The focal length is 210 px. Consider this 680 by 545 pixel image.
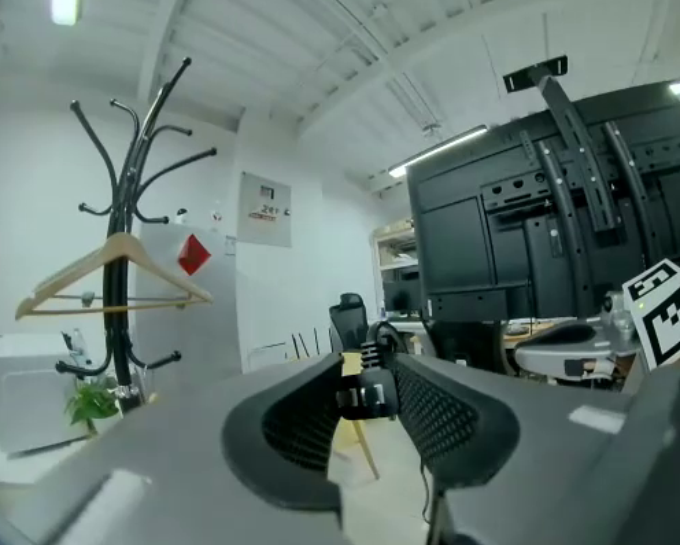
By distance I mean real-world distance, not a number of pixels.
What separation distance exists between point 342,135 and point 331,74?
78.6 cm

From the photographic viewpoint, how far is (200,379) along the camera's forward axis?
860 millimetres

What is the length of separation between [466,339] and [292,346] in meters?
1.28

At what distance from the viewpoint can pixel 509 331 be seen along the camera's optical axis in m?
1.07

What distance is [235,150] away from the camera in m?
1.50

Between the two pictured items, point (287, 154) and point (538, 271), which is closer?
point (538, 271)

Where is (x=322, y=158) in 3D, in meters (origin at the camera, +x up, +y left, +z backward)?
(1.432, 0.242, -2.393)

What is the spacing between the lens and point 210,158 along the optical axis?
143.9 centimetres

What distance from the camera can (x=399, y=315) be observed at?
92.82 inches

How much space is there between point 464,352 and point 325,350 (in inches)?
47.92

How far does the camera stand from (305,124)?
5.781 feet

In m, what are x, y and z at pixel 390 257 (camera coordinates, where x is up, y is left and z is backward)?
(0.205, -0.689, -2.785)

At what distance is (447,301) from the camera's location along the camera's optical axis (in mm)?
673

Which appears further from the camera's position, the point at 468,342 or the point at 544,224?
the point at 468,342

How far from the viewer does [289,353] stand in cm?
162.4

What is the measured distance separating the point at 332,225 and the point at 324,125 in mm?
1085

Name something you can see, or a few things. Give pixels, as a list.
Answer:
- cable (366, 394)

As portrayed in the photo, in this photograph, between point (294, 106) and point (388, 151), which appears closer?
point (294, 106)
